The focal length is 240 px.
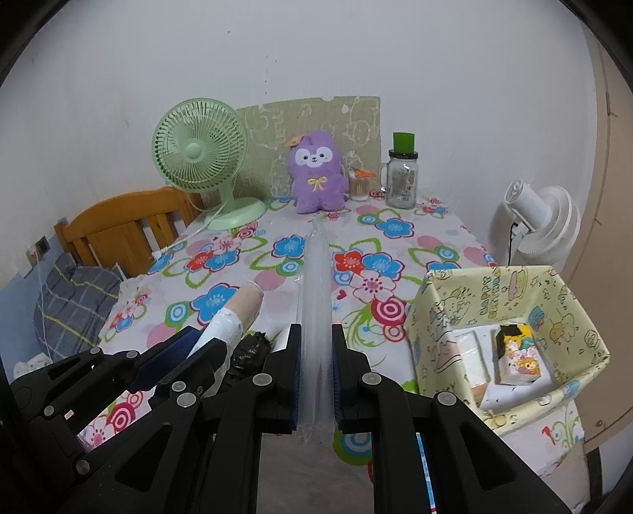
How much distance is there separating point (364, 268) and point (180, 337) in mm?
309

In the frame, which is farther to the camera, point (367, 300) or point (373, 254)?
point (373, 254)

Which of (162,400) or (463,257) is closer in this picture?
(162,400)

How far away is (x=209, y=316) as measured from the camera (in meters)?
0.331

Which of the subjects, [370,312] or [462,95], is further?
[462,95]

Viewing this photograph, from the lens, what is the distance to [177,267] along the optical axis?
1.458 ft

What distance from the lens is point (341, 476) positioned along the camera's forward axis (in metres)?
0.156

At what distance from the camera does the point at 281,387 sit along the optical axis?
0.075m

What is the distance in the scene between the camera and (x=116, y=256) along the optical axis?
2.563 feet

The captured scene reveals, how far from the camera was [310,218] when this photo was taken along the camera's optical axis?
1.817 ft

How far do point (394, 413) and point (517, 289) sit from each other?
0.261 metres

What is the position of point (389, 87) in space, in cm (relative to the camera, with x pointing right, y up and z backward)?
(19.7, 48.6, -49.0)

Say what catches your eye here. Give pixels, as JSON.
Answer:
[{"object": "paper box", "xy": [561, 300]}, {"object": "clear plastic bag", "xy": [315, 284]}]

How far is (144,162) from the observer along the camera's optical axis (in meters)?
0.603

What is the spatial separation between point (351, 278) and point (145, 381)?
1.028ft

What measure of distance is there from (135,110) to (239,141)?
1.614 feet

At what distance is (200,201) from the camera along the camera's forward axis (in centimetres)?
69.5

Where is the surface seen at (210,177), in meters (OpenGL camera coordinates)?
(-0.219, 0.197, -0.452)
